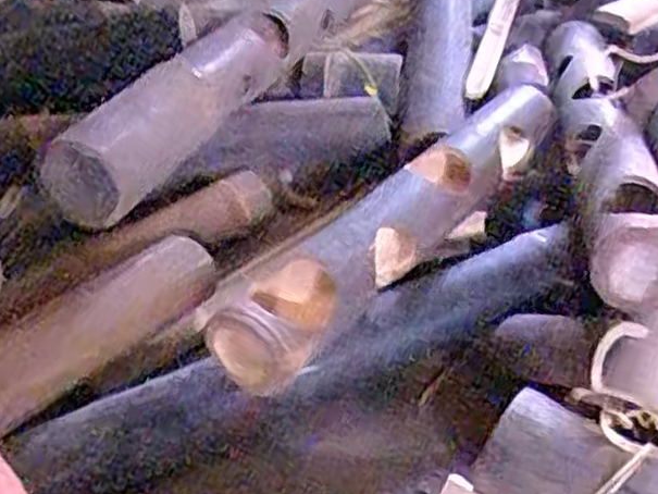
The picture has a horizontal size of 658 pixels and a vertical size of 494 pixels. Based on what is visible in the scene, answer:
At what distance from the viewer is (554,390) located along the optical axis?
63.7cm

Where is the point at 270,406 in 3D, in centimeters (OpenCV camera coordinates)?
(-4.6, 12.5, 68.0)

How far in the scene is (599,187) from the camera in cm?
79.3

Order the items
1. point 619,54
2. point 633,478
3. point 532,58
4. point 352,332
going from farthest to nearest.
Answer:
point 532,58, point 619,54, point 352,332, point 633,478

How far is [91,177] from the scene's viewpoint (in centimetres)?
68.1

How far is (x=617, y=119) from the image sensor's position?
0.777m

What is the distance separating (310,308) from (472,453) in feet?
0.562

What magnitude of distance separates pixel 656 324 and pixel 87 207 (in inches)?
17.68

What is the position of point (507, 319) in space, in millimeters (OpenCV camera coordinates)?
(148, 60, 703)

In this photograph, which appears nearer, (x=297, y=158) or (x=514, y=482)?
(x=514, y=482)

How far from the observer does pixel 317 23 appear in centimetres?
103.1

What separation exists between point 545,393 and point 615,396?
0.168ft

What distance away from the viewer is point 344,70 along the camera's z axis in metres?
1.000

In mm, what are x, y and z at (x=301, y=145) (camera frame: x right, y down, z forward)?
(-29, -109, 920)

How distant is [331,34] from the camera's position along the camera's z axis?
1.031 meters

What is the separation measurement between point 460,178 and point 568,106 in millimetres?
147

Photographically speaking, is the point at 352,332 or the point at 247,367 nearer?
the point at 247,367

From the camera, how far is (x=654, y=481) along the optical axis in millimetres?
561

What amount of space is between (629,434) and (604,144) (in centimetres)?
31.2

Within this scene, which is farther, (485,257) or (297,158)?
(297,158)

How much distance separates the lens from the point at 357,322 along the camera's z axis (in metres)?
0.694

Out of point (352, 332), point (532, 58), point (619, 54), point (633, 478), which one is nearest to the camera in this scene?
point (633, 478)

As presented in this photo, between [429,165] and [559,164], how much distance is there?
14.4 centimetres
